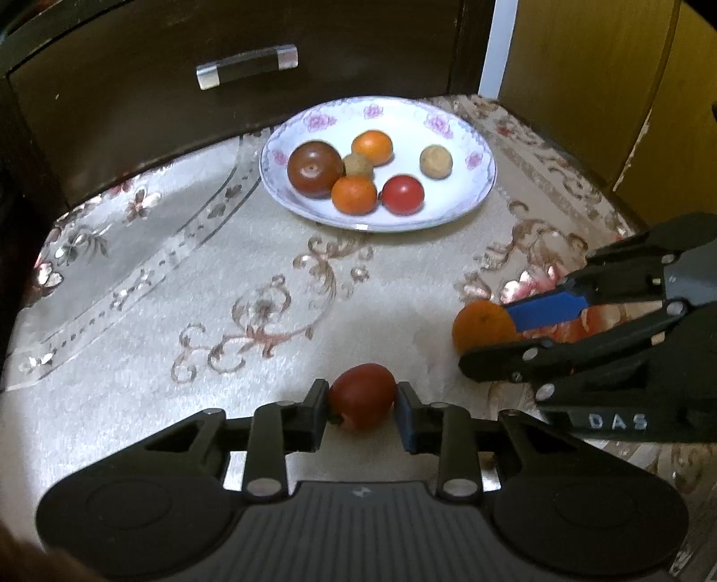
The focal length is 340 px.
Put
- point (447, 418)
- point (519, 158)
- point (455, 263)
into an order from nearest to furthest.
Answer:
point (447, 418) → point (455, 263) → point (519, 158)

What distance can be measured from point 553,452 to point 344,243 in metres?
0.188

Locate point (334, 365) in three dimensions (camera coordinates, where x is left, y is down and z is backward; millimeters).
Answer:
(14, 31, -183)

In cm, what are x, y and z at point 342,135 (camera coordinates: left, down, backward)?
(1.7, -16.0, -27.7)

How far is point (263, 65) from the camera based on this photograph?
0.224 meters

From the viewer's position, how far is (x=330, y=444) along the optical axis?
161 mm

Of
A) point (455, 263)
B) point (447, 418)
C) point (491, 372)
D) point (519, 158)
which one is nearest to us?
point (447, 418)

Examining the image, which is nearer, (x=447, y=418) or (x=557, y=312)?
(x=447, y=418)

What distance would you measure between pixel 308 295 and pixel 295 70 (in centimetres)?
22.6

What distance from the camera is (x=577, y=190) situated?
26.3cm

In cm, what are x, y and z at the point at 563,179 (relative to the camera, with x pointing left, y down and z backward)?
(-20.4, -13.1, -27.2)

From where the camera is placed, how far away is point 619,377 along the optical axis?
7.7cm

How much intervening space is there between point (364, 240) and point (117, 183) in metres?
0.270

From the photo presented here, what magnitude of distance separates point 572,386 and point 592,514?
5.8 centimetres

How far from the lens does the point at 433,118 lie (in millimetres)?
269

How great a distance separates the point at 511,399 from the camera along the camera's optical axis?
0.171 m

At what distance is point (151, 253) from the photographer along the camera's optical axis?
0.221 metres

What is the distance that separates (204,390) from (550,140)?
911 millimetres

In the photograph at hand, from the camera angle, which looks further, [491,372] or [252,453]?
[491,372]

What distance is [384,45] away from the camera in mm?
258

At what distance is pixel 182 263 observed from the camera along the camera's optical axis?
0.713 feet

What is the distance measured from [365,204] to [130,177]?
0.826 feet

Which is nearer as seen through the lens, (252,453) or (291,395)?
(252,453)
